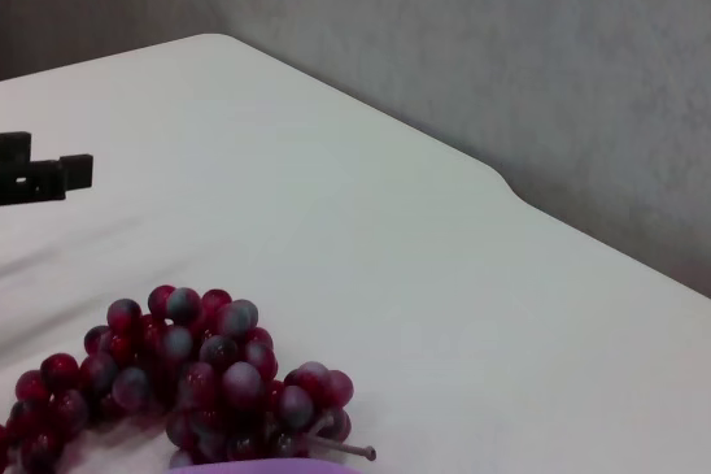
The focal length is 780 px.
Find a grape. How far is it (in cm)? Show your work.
Pixel: (241, 379)
Opposite edges: (222, 385), (262, 385)
Size in the image = 262 - 222 = 40 px
Real size: about 1.9 cm
Distance = focal length * real size / size in the image = 780 * 1.9 / 40 = 37.0 cm
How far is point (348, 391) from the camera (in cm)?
38.9
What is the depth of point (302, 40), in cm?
83.2
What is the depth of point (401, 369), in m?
0.464
